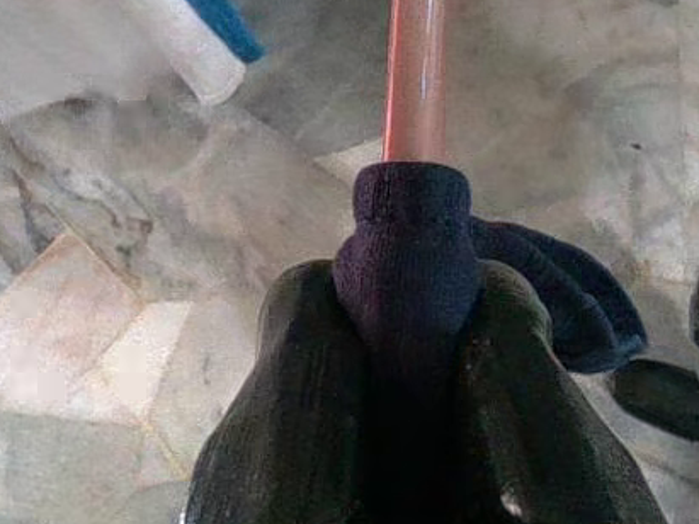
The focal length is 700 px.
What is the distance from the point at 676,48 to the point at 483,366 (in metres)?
1.09

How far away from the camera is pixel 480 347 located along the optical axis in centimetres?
7.1

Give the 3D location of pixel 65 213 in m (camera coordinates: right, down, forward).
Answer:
(-0.454, -0.077, 1.077)

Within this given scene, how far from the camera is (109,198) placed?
42.14 inches

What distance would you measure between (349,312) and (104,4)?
0.87 m

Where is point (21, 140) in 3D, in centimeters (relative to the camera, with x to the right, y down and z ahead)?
(-56.6, -21.0, 116.0)

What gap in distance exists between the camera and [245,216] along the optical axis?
3.296ft

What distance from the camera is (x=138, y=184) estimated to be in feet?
3.51

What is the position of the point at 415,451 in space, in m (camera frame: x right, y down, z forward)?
(0.007, 0.020, 0.073)

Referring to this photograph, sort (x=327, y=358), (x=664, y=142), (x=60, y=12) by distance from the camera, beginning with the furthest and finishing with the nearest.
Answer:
1. (x=664, y=142)
2. (x=60, y=12)
3. (x=327, y=358)

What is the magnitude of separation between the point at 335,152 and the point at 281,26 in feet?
0.94

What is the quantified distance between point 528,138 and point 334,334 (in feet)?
3.15

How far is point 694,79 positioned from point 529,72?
0.754 ft

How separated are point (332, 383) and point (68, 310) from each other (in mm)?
1027

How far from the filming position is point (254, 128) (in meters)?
1.07

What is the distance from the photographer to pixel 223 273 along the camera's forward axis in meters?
0.97

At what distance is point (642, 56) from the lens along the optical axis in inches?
39.47

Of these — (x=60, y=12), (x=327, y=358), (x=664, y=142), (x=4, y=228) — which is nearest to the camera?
(x=327, y=358)

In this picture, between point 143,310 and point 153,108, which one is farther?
point 153,108

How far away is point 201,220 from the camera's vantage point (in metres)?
1.02

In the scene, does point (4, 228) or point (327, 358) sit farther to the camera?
point (4, 228)

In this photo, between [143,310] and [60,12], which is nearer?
[60,12]

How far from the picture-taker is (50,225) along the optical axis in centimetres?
107.4
